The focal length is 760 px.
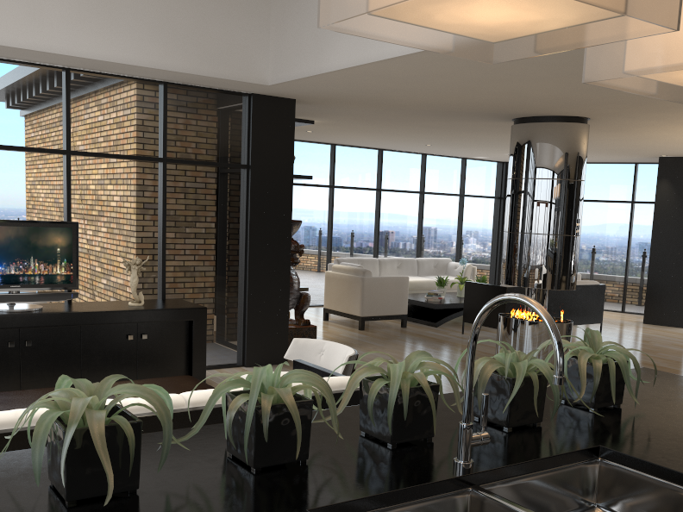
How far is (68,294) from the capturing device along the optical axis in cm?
641

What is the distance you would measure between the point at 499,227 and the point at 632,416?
43.2 ft

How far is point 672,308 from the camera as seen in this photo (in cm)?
1219

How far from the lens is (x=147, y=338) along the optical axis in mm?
6541

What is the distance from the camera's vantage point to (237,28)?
6902 millimetres

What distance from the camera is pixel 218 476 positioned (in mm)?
1607

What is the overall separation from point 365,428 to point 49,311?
15.8ft

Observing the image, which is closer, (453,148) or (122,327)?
(122,327)

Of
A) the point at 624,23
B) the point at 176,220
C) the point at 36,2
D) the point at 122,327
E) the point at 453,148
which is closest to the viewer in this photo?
the point at 624,23

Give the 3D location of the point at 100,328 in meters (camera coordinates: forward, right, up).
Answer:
(6.35, -1.99, -0.61)

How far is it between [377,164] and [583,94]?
6989 mm

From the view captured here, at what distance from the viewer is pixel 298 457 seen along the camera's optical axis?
5.58 ft

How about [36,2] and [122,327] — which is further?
[122,327]

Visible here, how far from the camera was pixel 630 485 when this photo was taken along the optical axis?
1.84 meters

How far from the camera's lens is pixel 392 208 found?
13.8 metres

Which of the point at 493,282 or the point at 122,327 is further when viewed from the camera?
the point at 493,282

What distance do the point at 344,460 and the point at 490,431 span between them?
49 cm

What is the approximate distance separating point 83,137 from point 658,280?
30.7 ft

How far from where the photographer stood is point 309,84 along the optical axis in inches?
272

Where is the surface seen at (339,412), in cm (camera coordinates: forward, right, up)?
(186, -1, -39)

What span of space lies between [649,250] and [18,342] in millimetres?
11132

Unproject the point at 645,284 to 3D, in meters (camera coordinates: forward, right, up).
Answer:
(13.66, 5.53, -0.51)

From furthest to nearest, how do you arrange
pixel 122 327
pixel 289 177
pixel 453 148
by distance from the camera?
pixel 453 148
pixel 289 177
pixel 122 327
